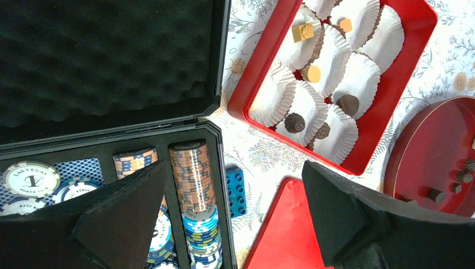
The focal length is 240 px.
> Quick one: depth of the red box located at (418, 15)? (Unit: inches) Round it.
13 inches
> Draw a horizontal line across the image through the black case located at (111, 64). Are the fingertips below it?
Yes
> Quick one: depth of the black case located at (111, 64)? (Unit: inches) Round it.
8 inches
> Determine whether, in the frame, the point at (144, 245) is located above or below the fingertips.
Below
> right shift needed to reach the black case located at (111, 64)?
No
